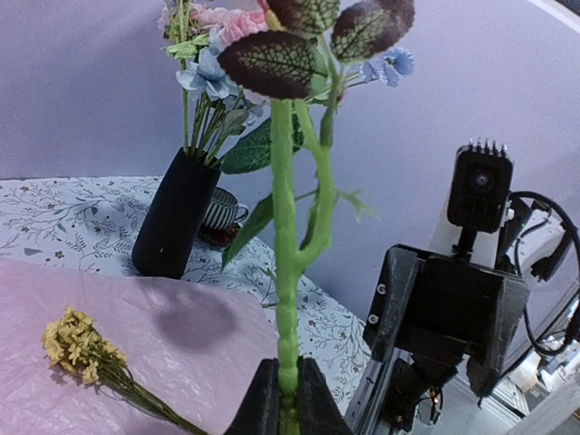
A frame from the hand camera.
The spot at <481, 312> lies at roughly 16.2 centimeters from the camera.
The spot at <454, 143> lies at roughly 61.4 centimeters from the camera.
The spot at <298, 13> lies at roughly 6.5 centimeters from the camera.
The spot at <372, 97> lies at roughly 68.5 centimeters from the camera.
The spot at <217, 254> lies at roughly 63.5 centimeters from the camera.
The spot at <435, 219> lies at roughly 65.2 centimeters from the camera.
